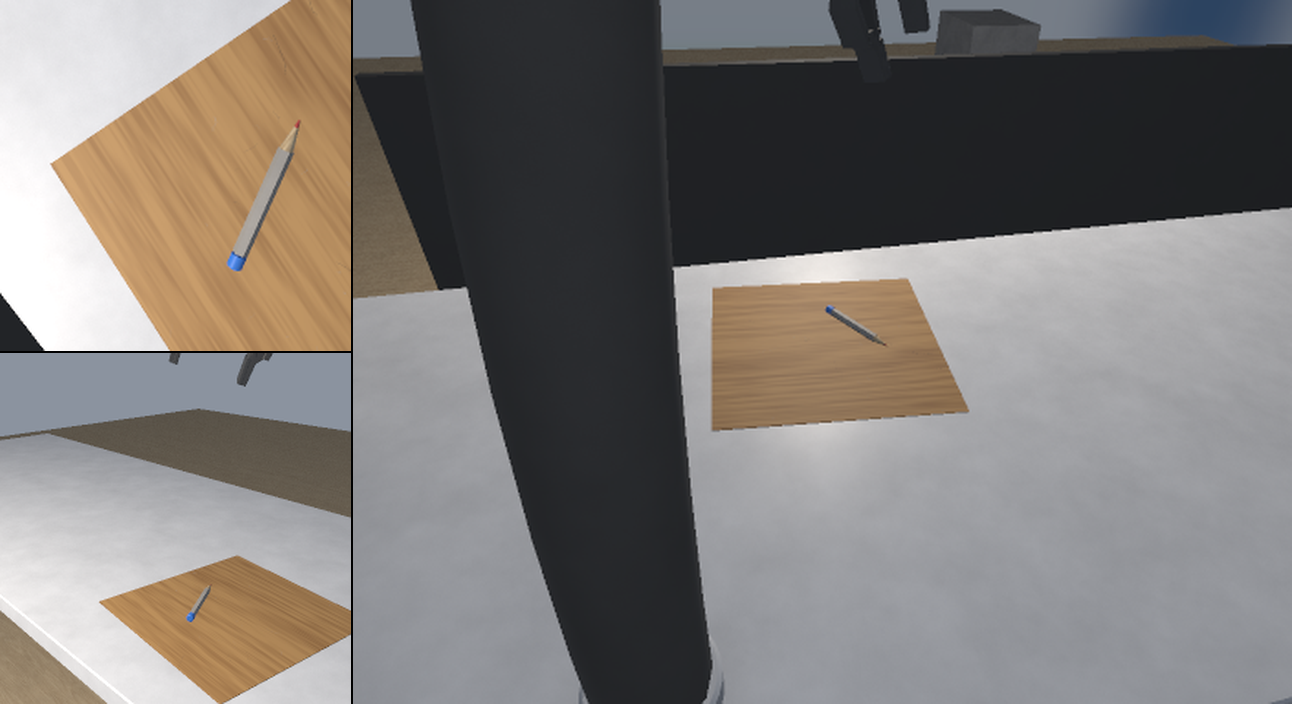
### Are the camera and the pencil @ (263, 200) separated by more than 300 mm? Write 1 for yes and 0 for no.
1

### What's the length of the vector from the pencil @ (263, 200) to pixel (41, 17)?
about 184 mm

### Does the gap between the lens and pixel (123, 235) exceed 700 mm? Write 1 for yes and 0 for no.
0

